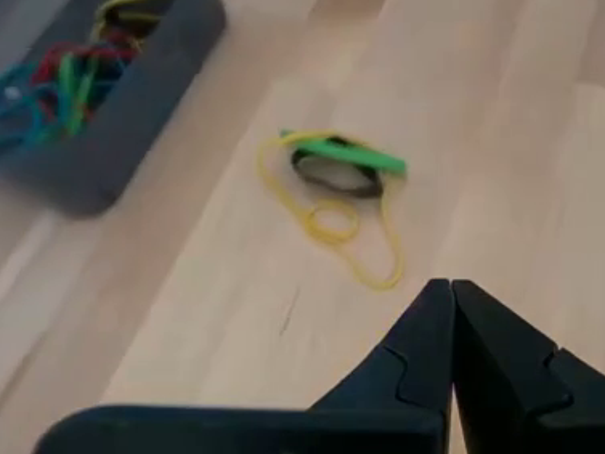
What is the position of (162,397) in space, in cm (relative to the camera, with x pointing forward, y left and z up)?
(28.3, 7.0, -8.7)

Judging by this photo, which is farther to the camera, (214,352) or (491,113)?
(491,113)

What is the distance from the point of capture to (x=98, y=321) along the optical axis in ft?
1.003

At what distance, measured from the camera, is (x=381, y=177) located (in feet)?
0.998

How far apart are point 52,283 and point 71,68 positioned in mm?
135

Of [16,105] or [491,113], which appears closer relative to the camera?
[491,113]

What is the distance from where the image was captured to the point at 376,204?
0.989ft

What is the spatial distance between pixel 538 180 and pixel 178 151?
221 millimetres

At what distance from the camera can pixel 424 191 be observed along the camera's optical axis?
11.76 inches

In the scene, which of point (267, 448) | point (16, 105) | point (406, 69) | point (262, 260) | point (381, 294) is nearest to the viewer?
point (267, 448)

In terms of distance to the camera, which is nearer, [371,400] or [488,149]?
[371,400]

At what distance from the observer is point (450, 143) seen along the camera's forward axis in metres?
0.308

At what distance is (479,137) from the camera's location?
306 millimetres

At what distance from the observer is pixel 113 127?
0.301 meters

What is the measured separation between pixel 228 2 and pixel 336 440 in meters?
0.395

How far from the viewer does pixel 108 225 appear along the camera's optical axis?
12.92 inches

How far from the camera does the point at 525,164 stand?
0.962 ft

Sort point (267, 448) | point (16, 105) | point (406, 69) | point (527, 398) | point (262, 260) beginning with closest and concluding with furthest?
point (267, 448) < point (527, 398) < point (262, 260) < point (406, 69) < point (16, 105)

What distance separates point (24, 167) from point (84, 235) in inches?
2.78

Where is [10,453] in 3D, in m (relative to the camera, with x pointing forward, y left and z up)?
(0.287, 0.143, -0.113)

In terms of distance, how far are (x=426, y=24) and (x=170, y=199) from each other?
204 millimetres

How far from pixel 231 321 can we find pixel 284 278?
36mm

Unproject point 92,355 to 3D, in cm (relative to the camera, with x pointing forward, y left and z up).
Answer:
(29.9, 11.0, -6.8)
